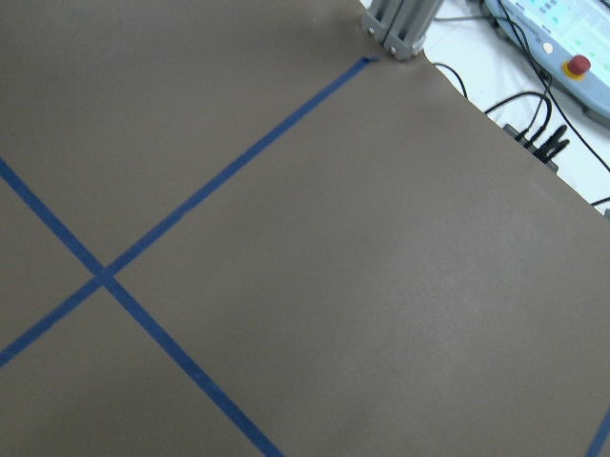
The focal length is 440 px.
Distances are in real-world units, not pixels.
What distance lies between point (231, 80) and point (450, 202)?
0.822 ft

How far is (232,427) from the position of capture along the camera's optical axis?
32.9 cm

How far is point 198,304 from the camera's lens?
0.357m

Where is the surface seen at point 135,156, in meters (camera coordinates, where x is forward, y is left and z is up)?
(0.393, 0.152, 0.063)

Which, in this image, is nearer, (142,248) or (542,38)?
(142,248)

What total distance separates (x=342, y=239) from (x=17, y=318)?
26.6cm

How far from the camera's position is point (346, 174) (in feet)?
1.402

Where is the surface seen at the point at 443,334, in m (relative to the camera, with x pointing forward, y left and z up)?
(0.387, -0.121, -0.095)

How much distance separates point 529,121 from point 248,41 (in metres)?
0.413

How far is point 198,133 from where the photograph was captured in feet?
1.356

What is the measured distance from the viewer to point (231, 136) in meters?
0.419

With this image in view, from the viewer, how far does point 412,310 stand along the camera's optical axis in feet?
1.278

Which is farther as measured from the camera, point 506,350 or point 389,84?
point 389,84

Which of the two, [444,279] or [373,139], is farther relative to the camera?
[373,139]

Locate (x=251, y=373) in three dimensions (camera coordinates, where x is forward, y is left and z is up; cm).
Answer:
(34.5, 4.3, -11.5)

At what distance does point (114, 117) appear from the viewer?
40.3 centimetres

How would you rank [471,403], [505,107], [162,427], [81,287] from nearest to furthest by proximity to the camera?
[162,427] < [81,287] < [471,403] < [505,107]

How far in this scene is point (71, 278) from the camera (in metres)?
0.345

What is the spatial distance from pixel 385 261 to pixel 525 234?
155 mm

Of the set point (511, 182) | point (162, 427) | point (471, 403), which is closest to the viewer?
point (162, 427)

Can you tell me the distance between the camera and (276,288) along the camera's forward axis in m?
0.374

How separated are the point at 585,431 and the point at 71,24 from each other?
606 mm

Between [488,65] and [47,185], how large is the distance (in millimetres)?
610
